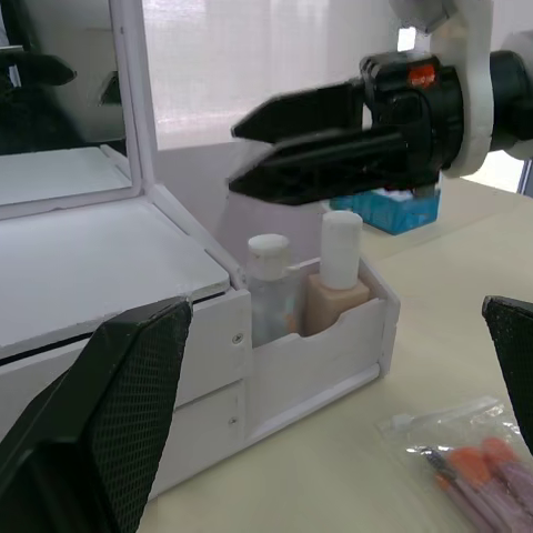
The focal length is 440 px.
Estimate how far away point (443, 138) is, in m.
0.196
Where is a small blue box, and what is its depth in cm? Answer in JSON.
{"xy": [396, 213], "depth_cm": 52.3}
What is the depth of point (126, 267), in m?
0.210
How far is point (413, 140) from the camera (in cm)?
19.2
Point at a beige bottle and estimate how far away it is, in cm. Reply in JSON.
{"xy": [335, 289], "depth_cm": 27.8}
